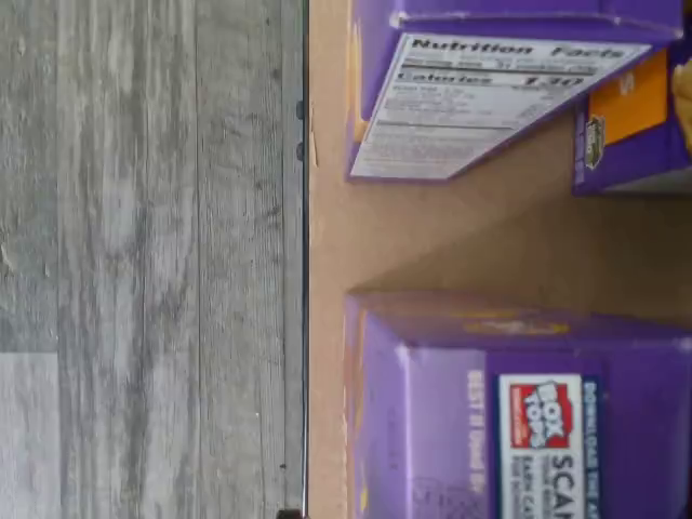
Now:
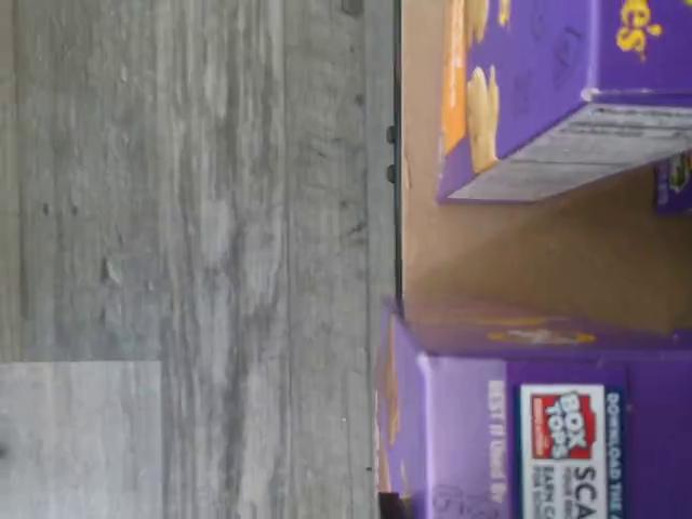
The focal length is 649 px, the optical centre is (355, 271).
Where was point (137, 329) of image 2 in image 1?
[33, 317]
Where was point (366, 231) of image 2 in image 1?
[281, 215]
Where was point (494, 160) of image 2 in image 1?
[362, 123]
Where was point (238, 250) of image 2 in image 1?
[144, 233]
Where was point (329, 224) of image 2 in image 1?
[242, 207]
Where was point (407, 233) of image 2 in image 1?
[313, 214]
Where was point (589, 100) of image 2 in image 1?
[398, 26]
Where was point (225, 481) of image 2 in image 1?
[128, 480]
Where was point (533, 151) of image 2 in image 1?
[394, 110]
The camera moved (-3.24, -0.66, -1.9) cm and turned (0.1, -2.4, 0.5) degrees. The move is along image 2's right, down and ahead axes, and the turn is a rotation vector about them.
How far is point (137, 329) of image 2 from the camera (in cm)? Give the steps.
Match in image 1: (33, 317)
Lens distortion: small
Without the rotation = (33, 317) rotated by (-0.1, 2.4, -0.5) degrees = (67, 320)
Shift in x = 67 - 137 = -70 px
Pixels from centre = 67 - 355 = -288 px
Depth = (focal length × move right - pixels from centre × move ahead) / shift = (649 × (-3.24) - (-288) × (-1.9)) / (-70) = (-2102.76 - 547.2) / (-70) = -2649.96 / (-70) = 37.9 cm
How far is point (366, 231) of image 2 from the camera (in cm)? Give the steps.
Match in image 1: (281, 215)
Lens distortion: small
Without the rotation = (281, 215) rotated by (-0.1, 2.4, -0.5) degrees = (308, 217)
Shift in x = 308 - 366 = -58 px
Pixels from centre = 308 - 355 = -47 px
Depth = (focal length × move right - pixels from centre × move ahead) / shift = (649 × (-3.24) - (-47) × (-1.9)) / (-58) = (-2102.76 - 89.3) / (-58) = -2192.06 / (-58) = 37.8 cm
